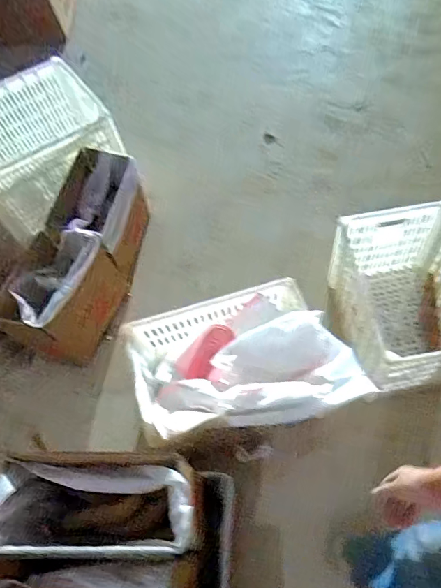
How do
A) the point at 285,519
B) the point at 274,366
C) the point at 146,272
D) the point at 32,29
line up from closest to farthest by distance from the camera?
the point at 274,366, the point at 285,519, the point at 146,272, the point at 32,29

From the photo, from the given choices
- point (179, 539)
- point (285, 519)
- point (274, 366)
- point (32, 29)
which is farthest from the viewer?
point (32, 29)

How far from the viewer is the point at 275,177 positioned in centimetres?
175.4

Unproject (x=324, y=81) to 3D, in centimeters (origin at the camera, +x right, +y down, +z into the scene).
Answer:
(50.3, -88.9, 206.4)

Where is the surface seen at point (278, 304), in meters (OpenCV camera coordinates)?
(0.174, 0.049, 1.161)

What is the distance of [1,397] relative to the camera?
137.7cm

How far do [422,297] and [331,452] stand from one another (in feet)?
2.01

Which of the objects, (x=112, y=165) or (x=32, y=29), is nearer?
(x=112, y=165)

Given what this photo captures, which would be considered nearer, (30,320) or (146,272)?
(30,320)

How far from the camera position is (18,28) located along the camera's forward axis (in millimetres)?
2481

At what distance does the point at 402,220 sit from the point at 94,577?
1200 mm

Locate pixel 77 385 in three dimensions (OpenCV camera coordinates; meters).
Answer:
(-0.468, 0.338, 1.412)

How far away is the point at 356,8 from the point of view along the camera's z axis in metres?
2.19

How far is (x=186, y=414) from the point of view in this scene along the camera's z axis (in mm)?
890

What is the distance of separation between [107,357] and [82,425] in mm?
259

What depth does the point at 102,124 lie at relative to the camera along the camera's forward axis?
1574mm

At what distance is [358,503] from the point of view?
1.08 meters

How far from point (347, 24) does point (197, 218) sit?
1276mm

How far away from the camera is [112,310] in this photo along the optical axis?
56.60 inches

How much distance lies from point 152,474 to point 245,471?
17.83 inches

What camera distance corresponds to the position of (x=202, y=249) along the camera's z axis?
160.1 cm

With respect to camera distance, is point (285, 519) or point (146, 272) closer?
point (285, 519)

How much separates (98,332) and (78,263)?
0.25 meters
